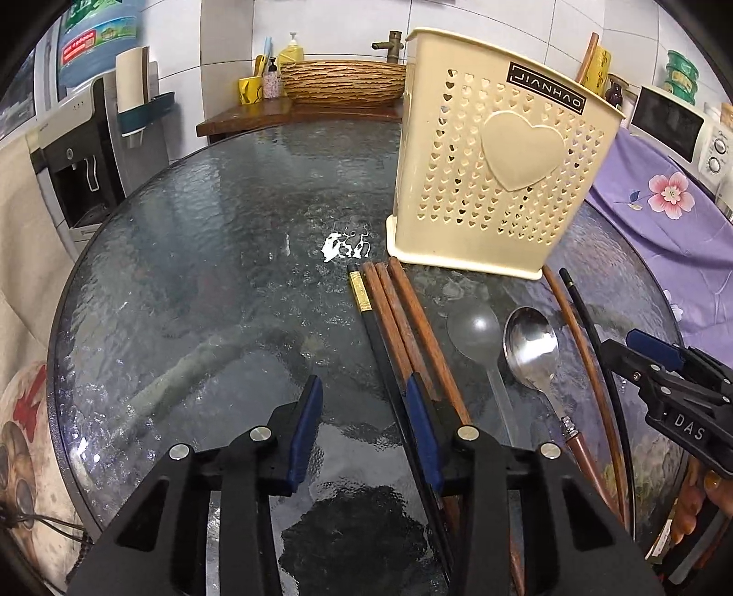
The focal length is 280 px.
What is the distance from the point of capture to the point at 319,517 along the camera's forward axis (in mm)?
93

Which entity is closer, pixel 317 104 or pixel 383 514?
pixel 383 514

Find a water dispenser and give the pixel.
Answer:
(87, 151)

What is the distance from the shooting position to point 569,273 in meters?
0.219

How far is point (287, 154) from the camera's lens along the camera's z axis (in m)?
0.343

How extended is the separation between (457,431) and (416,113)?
0.480 ft

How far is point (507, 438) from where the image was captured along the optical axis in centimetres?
12.0

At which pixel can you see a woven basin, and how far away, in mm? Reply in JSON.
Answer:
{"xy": [341, 82], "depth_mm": 530}

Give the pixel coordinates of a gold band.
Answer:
[359,291]

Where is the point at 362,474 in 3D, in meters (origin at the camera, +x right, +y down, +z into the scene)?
(-0.002, 0.072, 0.108)

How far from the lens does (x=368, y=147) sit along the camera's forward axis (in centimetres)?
38.1

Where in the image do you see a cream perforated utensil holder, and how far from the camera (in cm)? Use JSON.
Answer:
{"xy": [499, 155], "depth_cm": 12.9}

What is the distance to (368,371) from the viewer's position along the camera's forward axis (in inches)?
5.60

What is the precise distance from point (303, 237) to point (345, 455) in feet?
0.528

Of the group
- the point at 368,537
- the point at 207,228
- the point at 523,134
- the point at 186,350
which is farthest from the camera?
the point at 207,228

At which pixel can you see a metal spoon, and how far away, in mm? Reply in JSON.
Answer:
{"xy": [531, 348], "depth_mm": 136}

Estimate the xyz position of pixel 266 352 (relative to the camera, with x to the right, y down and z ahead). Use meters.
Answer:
(-0.054, 0.024, 0.144)

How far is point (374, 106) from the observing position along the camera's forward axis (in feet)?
2.051

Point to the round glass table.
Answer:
[206, 274]

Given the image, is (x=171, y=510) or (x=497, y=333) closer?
(x=171, y=510)

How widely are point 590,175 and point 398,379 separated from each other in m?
0.181

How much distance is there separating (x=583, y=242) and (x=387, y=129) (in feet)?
1.345

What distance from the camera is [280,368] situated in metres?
0.139
